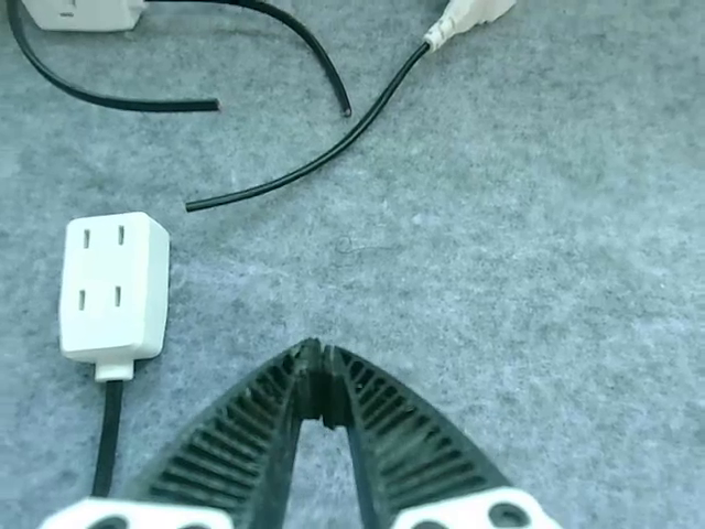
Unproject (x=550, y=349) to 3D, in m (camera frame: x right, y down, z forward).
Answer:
(0.064, 0.029, 0.173)

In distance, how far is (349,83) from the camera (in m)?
0.226

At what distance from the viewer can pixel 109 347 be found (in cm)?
15.8

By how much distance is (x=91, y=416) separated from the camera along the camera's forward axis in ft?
0.544

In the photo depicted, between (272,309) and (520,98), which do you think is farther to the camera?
(520,98)

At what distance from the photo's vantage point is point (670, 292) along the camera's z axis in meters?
0.182

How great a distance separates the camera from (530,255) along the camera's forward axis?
7.41 inches

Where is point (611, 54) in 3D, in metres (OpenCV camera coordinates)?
(0.114, -0.098, 0.231)

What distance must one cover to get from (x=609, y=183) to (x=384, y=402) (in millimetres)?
149

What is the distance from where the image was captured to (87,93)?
0.179 metres

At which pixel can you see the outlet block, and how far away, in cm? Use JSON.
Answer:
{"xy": [114, 285], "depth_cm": 16.4}

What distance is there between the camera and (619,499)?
0.500ft

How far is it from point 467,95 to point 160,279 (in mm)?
150

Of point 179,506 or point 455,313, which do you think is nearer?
point 179,506

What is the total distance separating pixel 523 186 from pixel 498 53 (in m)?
0.074

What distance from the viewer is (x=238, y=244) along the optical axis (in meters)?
0.191

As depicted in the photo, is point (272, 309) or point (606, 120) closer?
point (272, 309)

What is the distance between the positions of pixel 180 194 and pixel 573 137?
0.165 m
